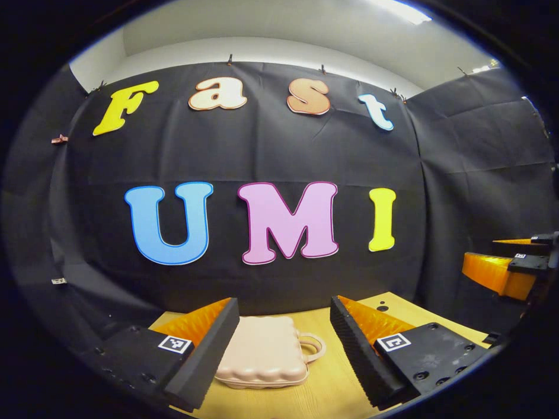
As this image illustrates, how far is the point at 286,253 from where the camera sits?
658 mm

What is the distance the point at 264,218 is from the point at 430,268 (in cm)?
94.3

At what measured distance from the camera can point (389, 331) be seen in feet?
0.230

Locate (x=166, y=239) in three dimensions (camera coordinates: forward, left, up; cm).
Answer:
(56.3, 38.5, -11.3)

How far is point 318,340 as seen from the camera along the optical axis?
0.492 metres

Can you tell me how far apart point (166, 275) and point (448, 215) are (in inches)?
51.76

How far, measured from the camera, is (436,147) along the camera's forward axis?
29.20 inches

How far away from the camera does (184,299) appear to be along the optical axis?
24.18 inches

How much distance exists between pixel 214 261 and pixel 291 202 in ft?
1.159

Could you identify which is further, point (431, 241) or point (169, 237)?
point (431, 241)

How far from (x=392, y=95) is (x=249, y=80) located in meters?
0.853

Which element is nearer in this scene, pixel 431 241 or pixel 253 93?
pixel 253 93

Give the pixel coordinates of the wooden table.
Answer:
(318, 399)

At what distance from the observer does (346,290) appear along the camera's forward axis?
2.338 feet

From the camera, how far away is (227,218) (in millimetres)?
620

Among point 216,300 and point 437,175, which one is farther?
point 437,175

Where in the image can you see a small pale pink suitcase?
[260,357]

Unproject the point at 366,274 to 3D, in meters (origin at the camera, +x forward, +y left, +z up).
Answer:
(0.728, -0.375, -0.317)

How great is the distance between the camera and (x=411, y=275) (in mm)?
784

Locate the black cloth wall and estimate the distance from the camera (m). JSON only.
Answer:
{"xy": [271, 174], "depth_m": 0.660}
